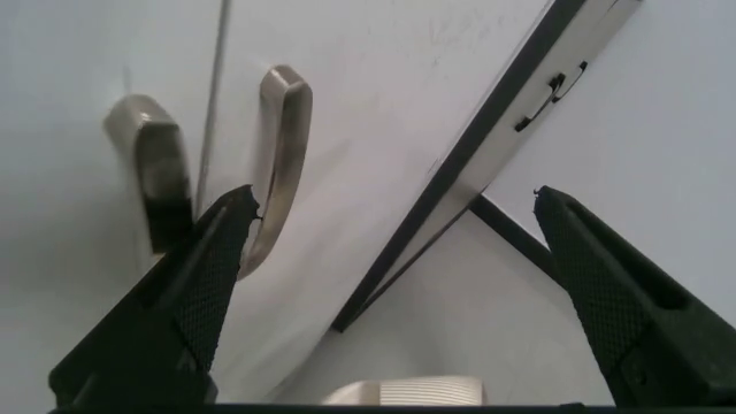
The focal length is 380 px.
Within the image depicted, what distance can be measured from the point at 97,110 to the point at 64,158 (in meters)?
0.014

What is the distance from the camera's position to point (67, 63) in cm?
8.2

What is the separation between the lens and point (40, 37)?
76mm

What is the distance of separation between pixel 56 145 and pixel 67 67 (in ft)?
0.064

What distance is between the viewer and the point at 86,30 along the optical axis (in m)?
0.082

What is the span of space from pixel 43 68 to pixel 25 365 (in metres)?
0.095

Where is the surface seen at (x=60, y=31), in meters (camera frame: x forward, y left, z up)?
(0.078, 0.064, 0.038)

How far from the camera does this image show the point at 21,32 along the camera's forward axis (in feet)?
0.241

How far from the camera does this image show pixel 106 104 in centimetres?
9.4

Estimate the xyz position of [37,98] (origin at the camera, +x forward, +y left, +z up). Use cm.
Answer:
(8.1, 7.2, 2.5)

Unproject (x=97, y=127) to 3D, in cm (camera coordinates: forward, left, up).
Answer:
(9.5, 6.8, 2.2)

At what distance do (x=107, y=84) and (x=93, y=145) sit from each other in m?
0.017

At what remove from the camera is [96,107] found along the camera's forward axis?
92 mm

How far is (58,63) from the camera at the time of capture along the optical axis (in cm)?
8.1

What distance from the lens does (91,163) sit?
0.099 metres

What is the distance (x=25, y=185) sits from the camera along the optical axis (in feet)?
0.292
